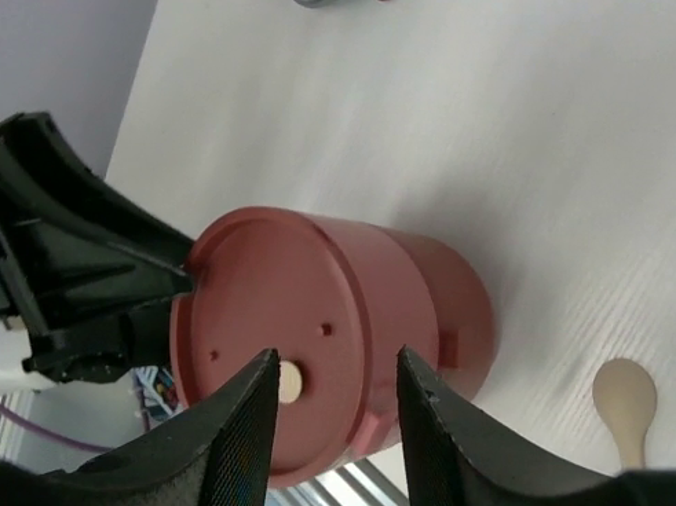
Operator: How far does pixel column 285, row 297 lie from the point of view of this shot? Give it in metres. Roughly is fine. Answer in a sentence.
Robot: The distance between the lens and pixel column 285, row 297 is 0.28 metres.
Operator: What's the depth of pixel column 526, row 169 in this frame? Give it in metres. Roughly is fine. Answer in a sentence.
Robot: Along the camera's viewing axis, pixel column 526, row 169 is 0.36 metres out.
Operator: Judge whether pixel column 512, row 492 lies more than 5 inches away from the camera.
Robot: no
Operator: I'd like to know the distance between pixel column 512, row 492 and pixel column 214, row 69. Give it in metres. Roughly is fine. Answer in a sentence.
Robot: distance from pixel column 512, row 492 to pixel column 214, row 69 is roughly 0.59 metres
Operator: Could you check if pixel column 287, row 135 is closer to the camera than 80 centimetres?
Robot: yes
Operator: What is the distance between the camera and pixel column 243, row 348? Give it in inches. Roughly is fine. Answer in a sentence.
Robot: The distance between the lens and pixel column 243, row 348 is 12 inches.
